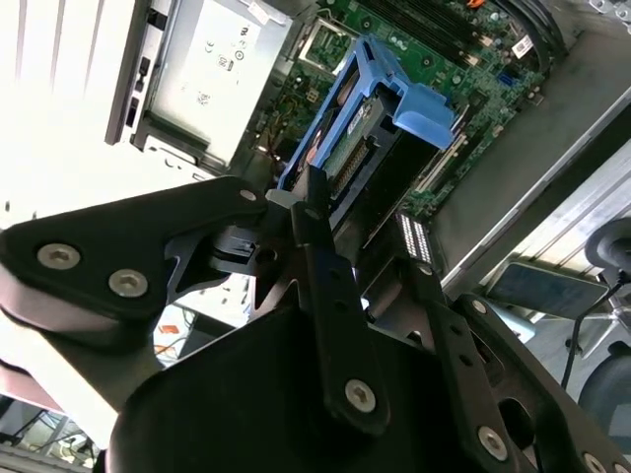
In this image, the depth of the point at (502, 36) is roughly 38.9 cm.
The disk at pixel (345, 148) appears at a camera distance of 14.3 cm.
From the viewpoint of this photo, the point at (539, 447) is 8.7 cm away.
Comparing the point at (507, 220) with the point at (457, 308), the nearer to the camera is the point at (457, 308).
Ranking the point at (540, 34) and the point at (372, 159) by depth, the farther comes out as the point at (540, 34).
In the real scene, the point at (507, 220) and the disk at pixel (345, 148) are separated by 25.2 cm, point to point.
